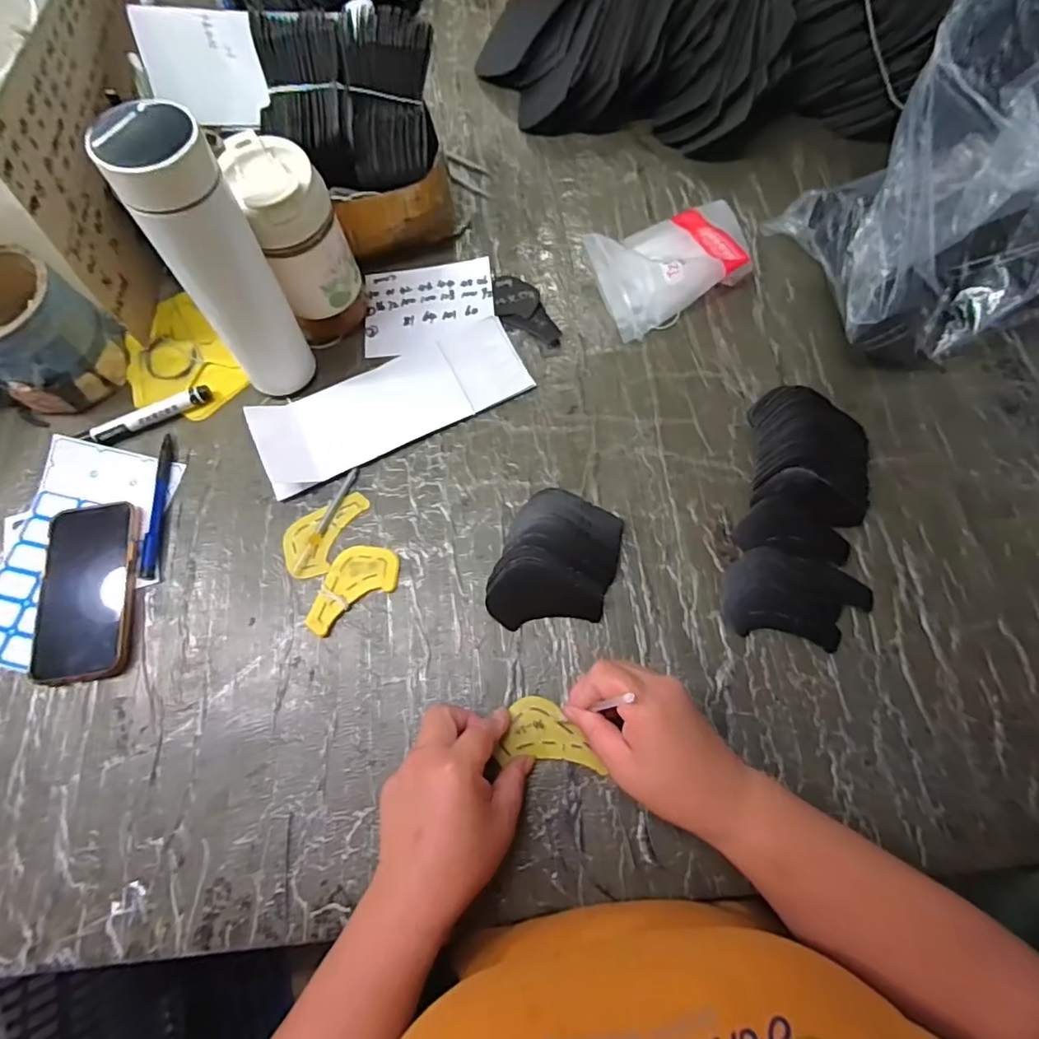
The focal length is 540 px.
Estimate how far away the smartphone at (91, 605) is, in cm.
45.4
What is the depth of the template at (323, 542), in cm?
47.6
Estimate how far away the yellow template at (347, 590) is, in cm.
45.4
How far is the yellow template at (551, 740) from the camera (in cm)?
40.6
